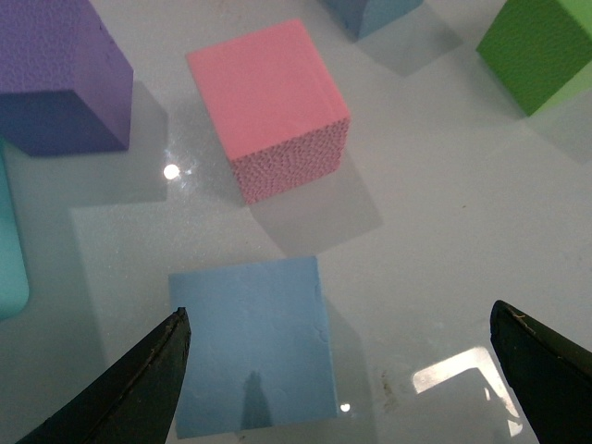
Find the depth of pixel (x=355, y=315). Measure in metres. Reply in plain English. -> From where the picture was taken, pixel (x=355, y=315) is about 0.204 m away.
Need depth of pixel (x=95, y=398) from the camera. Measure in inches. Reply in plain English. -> Seen from the camera, pixel (x=95, y=398) lies at a depth of 2.7 in.
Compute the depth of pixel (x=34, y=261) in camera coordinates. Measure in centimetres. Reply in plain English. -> In this image, the depth of pixel (x=34, y=261) is roughly 20.9 cm.
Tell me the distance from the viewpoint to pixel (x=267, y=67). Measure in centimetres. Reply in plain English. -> The camera is separated from pixel (x=267, y=67) by 17.0 cm.
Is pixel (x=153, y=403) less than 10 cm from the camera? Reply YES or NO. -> YES
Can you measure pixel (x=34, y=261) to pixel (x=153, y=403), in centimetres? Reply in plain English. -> The straight-line distance between pixel (x=34, y=261) and pixel (x=153, y=403) is 17.7 cm.
